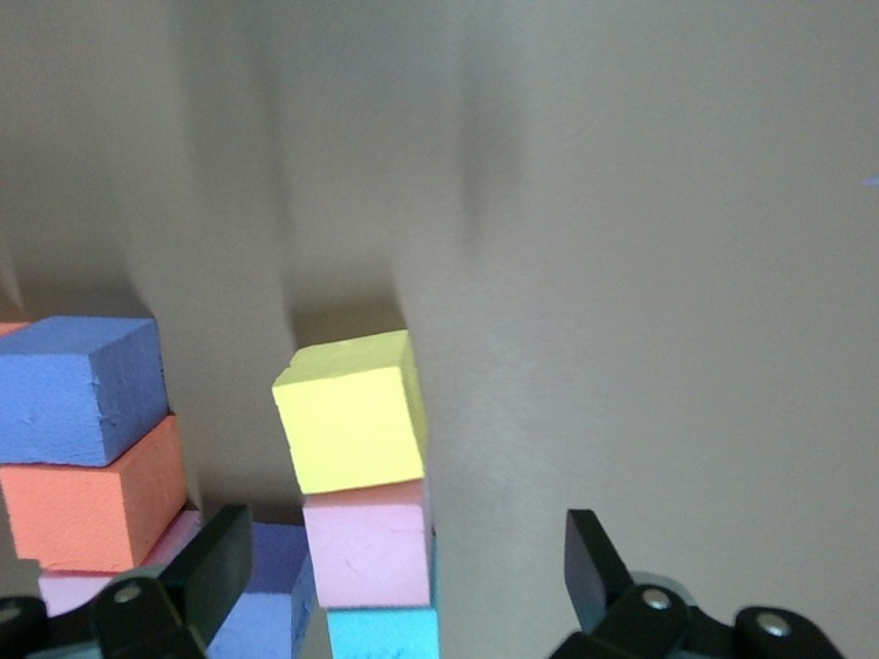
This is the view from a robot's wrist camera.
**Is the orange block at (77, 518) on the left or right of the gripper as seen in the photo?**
left

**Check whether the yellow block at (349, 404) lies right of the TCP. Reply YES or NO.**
NO

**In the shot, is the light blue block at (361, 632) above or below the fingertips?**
below

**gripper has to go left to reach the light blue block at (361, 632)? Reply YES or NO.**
YES

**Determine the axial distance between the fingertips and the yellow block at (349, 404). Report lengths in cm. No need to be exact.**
8 centimeters

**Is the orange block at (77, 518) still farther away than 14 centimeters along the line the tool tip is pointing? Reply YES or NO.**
NO

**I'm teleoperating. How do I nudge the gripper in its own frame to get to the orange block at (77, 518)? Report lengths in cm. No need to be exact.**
left by 17 centimeters / down by 4 centimeters / forward by 10 centimeters

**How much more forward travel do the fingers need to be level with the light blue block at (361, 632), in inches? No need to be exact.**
3 inches

